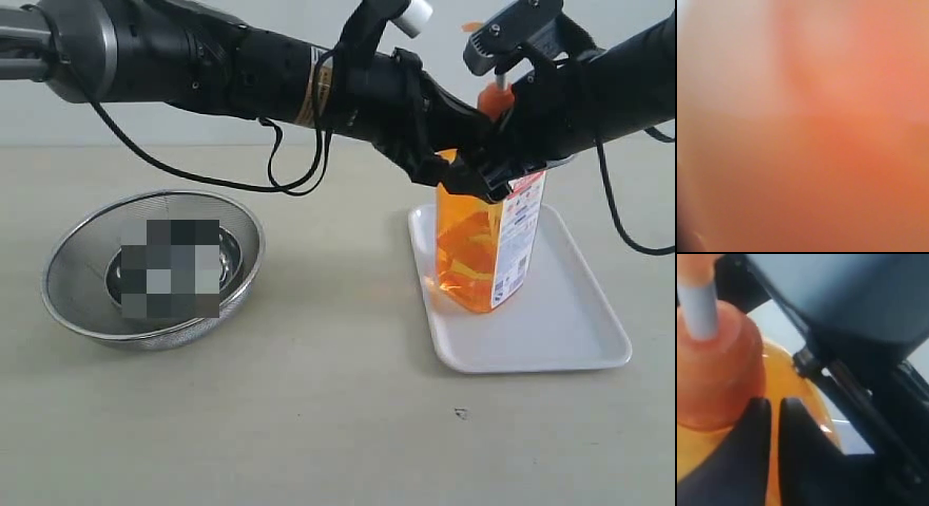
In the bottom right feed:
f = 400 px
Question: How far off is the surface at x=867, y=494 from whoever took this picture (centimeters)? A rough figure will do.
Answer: I'd estimate 7 cm.

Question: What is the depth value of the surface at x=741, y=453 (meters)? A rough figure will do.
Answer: About 0.08 m.

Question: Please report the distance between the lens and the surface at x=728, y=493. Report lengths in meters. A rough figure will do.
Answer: That's 0.07 m.

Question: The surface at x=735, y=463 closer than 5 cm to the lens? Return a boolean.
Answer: false

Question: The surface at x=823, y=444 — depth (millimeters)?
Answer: Maybe 88 mm.

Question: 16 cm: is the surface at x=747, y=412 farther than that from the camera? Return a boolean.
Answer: false

